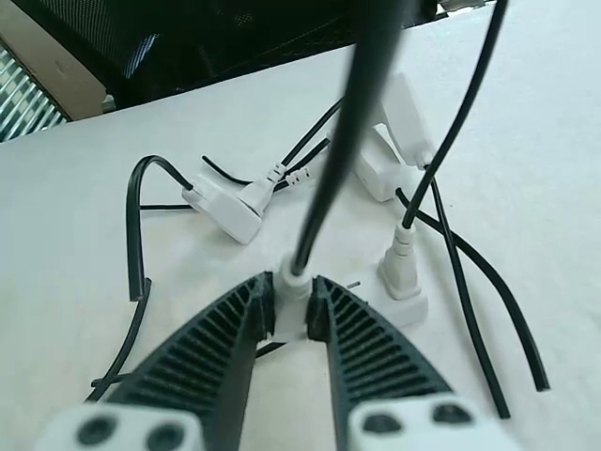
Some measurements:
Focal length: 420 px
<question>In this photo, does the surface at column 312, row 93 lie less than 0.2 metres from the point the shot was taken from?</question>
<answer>no</answer>
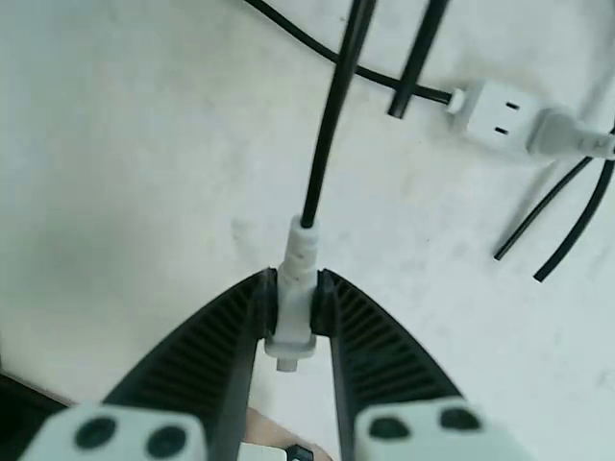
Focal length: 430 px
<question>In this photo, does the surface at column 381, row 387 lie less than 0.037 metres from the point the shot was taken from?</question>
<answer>no</answer>
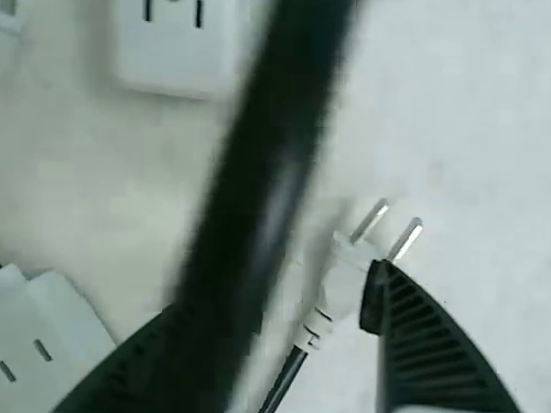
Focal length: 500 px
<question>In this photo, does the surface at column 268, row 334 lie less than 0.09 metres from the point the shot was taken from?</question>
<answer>no</answer>
